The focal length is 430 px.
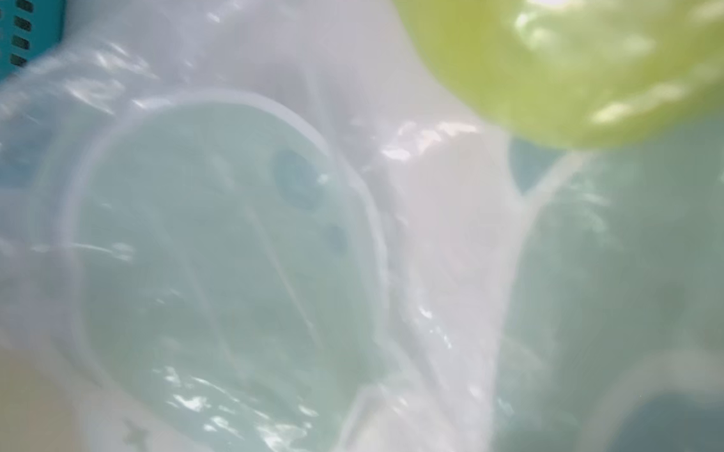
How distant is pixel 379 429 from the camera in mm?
114

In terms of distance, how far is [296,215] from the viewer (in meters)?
0.117

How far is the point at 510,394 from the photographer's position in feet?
0.316

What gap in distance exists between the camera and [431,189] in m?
0.100

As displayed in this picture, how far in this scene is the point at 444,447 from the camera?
104 millimetres
